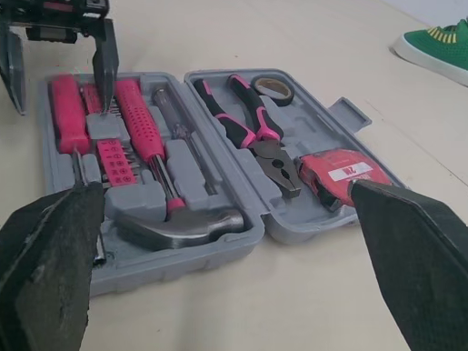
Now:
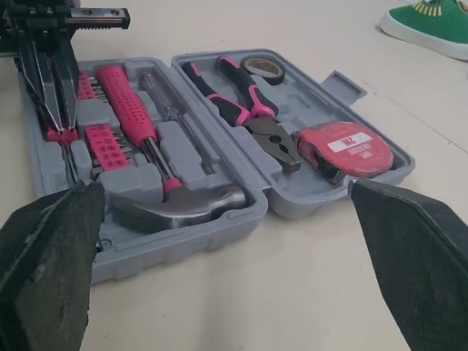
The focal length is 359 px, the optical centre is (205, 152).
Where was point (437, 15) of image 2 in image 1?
[451, 42]
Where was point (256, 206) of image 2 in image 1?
[253, 231]
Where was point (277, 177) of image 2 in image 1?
[276, 203]
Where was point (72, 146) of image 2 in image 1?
[83, 159]
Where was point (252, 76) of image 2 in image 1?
[261, 97]
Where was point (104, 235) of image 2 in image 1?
[107, 248]
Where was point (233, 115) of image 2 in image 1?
[239, 136]
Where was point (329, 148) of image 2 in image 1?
[329, 177]
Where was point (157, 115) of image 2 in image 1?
[167, 132]
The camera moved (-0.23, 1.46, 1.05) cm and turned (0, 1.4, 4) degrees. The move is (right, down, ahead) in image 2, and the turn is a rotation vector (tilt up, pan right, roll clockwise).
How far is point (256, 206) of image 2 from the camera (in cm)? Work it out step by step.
Same point in image 1: (253, 231)
Lens distortion: small
Corrected for the turn = (253, 231) rotated by (0, -1.4, -4) degrees = (249, 228)
Shift in y = 228 - 206 = 22 px
Pixels from centre = 228 - 152 = 76 px
Depth = (focal length · move down - pixels from centre · move ahead) / shift = (359 · 1.46 - 76 · 1.05) / 22 = (524.14 - 79.8) / 22 = 444.34 / 22 = 20.2 cm
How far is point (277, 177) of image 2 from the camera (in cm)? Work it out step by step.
Same point in image 1: (276, 203)
Lens distortion: small
Corrected for the turn = (276, 203) rotated by (0, -1.4, -4) degrees = (270, 198)
Shift in y = 198 - 177 = 21 px
Pixels from centre = 198 - 152 = 46 px
Depth = (focal length · move down - pixels from centre · move ahead) / shift = (359 · 1.46 - 46 · 1.05) / 21 = (524.14 - 48.3) / 21 = 475.84 / 21 = 22.7 cm
